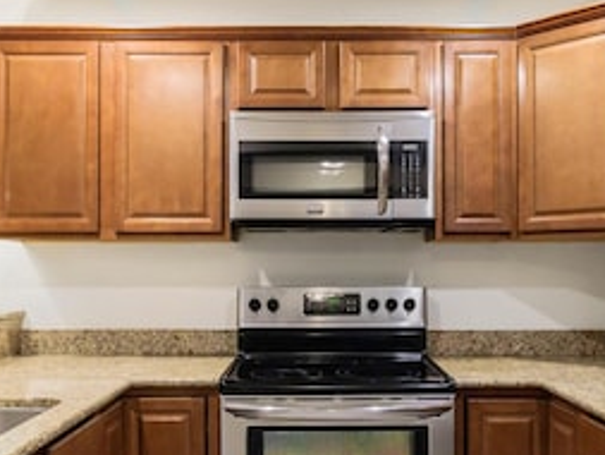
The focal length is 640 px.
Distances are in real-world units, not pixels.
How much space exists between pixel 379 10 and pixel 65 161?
1.50 m

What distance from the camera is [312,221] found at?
250cm

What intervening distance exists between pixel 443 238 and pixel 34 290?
1.81 metres

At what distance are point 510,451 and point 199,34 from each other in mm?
1941

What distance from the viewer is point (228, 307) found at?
2.83 metres

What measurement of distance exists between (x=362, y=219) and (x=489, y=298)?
30.4 inches

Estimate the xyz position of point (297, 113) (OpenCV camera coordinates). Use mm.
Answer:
(-17, -419, 2545)

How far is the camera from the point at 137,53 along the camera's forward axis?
263cm

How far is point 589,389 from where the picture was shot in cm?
197

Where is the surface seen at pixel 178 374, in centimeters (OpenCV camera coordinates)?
(-45, 55, 229)

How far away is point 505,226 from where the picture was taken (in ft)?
8.39

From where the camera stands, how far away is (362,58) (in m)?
2.62

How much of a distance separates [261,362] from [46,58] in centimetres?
147

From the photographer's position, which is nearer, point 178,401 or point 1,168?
point 178,401

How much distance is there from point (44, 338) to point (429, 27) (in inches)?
82.6

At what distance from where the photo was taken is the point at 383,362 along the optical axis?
2.58 meters

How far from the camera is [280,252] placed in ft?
9.33

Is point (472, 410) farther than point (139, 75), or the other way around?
point (139, 75)

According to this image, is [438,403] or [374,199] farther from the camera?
[374,199]

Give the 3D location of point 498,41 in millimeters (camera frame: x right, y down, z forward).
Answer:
(768, -705, 2622)

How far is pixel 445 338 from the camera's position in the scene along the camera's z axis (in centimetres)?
279
